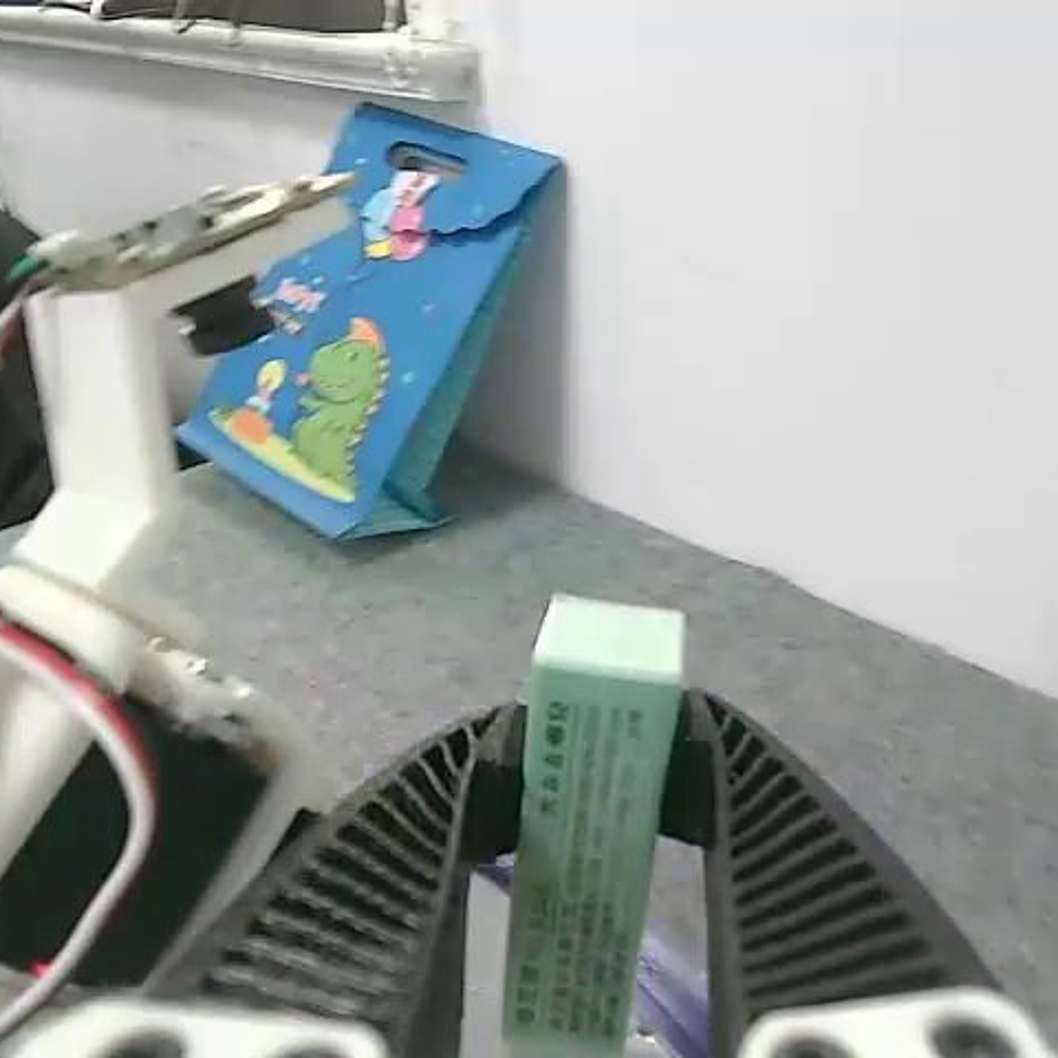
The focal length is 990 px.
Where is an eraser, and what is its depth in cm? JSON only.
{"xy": [605, 688], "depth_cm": 11.3}
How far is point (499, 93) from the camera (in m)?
0.680
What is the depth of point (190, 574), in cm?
65.2
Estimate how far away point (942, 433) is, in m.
0.566
